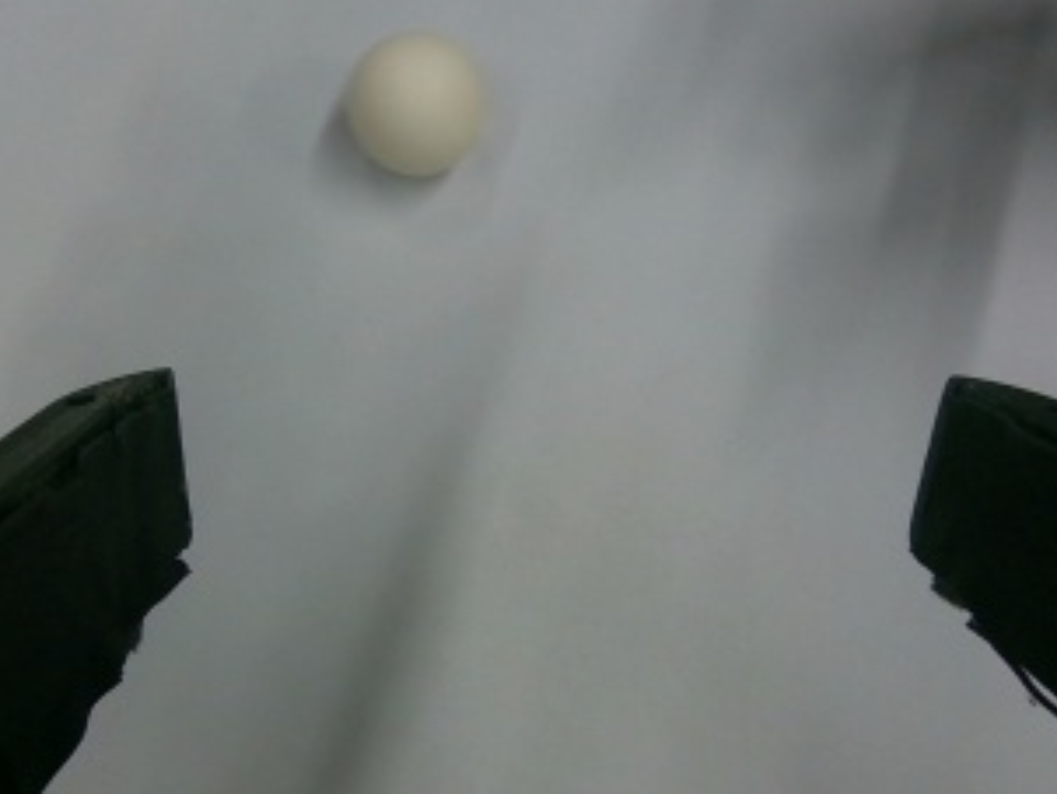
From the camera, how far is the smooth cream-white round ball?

20.5 cm from the camera.

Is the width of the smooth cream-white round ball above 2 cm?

yes

